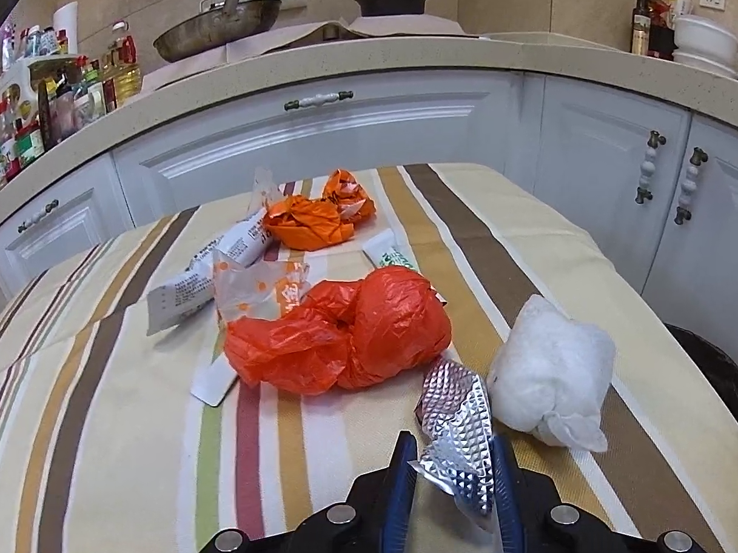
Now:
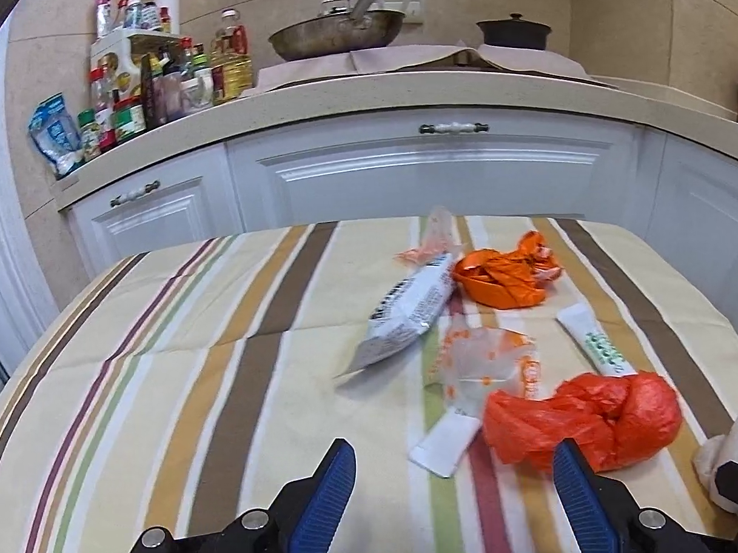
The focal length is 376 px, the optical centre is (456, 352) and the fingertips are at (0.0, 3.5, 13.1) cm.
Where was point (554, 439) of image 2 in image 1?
[262, 349]
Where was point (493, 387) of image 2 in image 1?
[246, 312]
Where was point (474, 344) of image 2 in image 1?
[238, 275]
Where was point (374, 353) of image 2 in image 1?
[171, 304]
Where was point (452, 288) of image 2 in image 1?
[265, 239]
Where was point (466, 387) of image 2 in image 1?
[227, 317]
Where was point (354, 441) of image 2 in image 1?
[150, 387]
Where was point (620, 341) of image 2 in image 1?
[428, 260]
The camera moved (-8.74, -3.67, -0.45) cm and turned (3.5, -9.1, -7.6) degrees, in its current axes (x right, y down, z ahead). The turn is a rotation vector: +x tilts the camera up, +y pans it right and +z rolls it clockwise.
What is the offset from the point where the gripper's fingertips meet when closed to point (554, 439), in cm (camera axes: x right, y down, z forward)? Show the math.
Same point in image 1: (262, 349)
Lens distortion: too large to triangulate
Depth by eye ~ 14.2 cm
Right of the camera ~ 3.9 cm
Down from the camera ~ 3.4 cm
From the fingertips = (right, down, depth) - fingertips = (3.9, 3.4, 14.2) - (0.0, 3.5, 13.1) = (3.9, -0.1, 1.1) cm
Between the fingers? maybe
